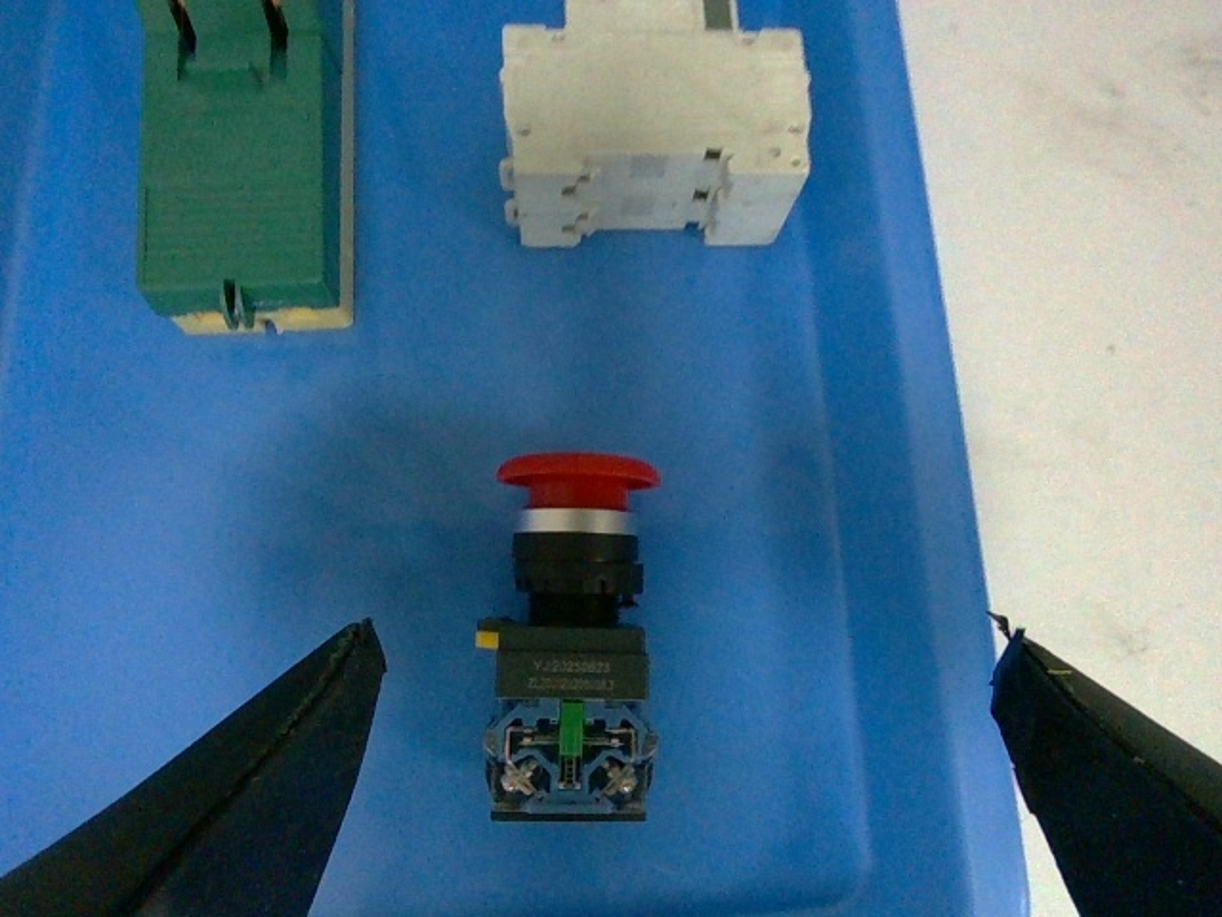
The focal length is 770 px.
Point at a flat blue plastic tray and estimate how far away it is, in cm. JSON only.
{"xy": [172, 537], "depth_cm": 18.6}
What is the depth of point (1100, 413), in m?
0.223
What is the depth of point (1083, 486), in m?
0.217
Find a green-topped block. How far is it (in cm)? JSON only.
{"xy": [241, 165], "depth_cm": 17.5}
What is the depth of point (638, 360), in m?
0.203
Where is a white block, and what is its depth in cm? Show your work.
Position in the image: (652, 123)
Endpoints: (505, 124), (810, 124)
Size in the image = 810 - 505 = 305 px
Real size ~ 7.3 cm
Distance from the camera = focal length * real size / size in the image = 770 * 7.3 / 305 = 18.4 cm
